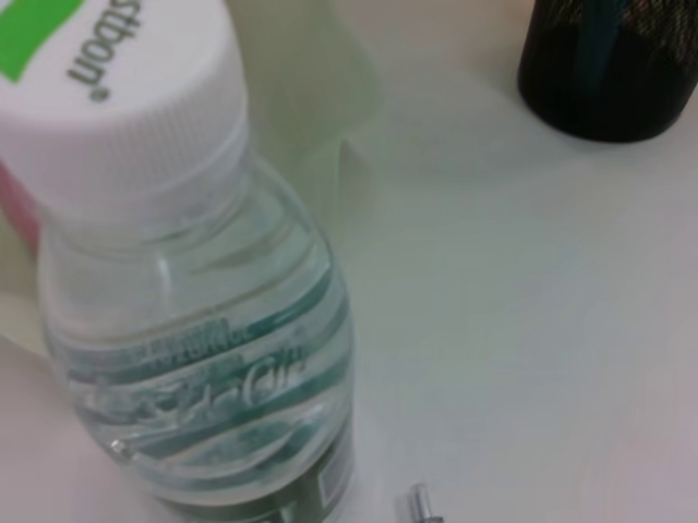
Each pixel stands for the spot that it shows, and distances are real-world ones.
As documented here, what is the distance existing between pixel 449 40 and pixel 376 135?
0.258 feet

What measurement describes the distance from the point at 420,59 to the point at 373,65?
2.7cm

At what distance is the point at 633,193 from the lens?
29.2 centimetres

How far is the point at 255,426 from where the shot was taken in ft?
0.410

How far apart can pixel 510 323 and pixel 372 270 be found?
5.9 cm

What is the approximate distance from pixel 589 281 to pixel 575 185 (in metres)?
0.050

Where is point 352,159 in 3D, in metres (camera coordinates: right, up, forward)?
(0.005, 0.048, 0.307)

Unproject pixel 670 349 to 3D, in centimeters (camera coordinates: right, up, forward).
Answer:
(12.3, -3.2, 25.0)

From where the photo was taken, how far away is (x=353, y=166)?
1.000ft

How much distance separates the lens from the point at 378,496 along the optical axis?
8.80 inches

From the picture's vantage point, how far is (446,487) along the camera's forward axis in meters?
0.225

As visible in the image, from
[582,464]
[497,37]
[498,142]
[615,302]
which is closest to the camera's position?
[582,464]

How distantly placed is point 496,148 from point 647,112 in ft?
0.213

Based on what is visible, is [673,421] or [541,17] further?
[541,17]

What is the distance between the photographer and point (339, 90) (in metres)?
0.322

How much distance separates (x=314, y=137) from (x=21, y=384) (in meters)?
0.160

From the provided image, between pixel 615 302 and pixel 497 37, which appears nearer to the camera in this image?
pixel 615 302

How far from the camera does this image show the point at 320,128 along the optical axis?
0.312 meters

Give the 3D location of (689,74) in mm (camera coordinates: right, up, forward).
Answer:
(146, 80, 281)

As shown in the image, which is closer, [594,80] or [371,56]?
[594,80]

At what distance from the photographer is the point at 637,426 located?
23.4 centimetres

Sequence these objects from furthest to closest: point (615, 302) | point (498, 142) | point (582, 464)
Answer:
point (498, 142) → point (615, 302) → point (582, 464)

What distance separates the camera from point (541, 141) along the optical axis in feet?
1.019
